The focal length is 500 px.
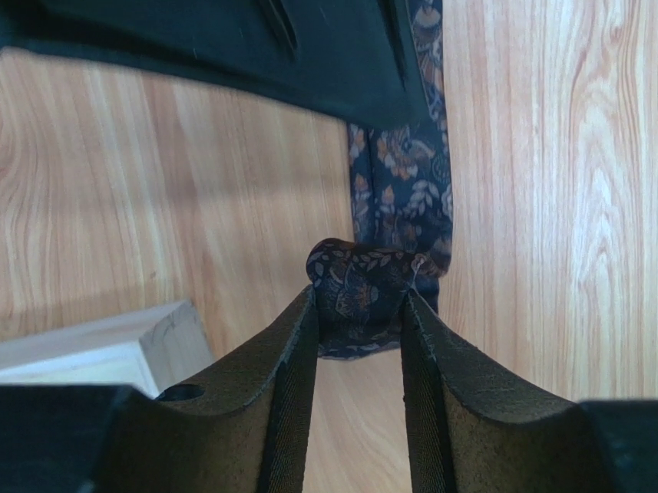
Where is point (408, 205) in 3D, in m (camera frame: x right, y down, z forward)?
(0.033, -0.017, 0.205)

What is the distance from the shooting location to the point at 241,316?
0.24 meters

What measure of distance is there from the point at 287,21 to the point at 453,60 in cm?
12.6

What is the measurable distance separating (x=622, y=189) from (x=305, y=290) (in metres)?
0.14

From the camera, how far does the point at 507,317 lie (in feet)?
0.73

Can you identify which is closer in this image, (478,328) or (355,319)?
(355,319)

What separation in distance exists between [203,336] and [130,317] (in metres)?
0.04

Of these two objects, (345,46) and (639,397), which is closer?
(345,46)

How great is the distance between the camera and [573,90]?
19.4 cm

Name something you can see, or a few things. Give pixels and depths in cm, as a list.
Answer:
- roll (363, 287): 13.8 cm

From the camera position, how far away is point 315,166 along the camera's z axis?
0.22 meters

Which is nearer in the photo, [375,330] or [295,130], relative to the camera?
[375,330]

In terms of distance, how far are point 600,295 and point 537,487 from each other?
0.656ft

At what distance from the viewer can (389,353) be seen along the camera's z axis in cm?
23.7

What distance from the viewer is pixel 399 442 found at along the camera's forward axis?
0.814 feet

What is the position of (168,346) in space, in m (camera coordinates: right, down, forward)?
(-0.068, 0.043, 0.219)

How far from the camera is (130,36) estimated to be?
8.6 cm

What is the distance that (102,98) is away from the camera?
229mm
